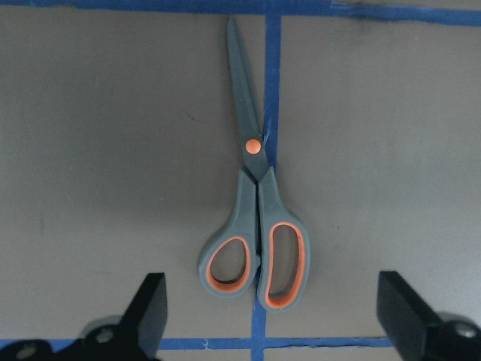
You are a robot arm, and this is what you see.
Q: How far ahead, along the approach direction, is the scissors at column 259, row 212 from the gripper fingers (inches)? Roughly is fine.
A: Roughly 3in.
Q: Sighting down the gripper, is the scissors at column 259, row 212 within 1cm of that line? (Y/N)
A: N.
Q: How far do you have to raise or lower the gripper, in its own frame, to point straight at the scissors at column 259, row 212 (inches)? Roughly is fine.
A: 1in up.
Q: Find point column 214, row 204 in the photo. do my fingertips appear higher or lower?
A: Lower.
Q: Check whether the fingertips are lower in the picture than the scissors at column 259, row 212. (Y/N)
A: Y.
